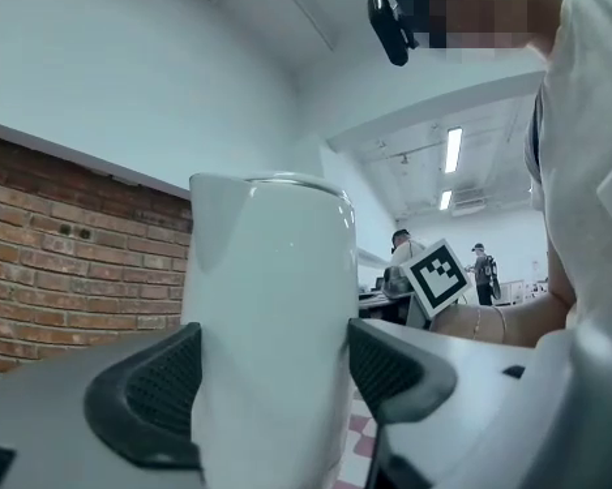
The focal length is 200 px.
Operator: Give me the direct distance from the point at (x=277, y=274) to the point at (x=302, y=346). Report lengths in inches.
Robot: 1.3 inches.
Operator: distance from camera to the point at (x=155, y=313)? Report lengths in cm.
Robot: 59.9 centimeters.
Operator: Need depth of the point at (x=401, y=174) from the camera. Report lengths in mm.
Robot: 3662 millimeters.
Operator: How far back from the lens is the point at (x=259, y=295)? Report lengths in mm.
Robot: 76 millimeters.
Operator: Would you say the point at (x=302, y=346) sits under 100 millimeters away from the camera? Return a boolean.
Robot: True
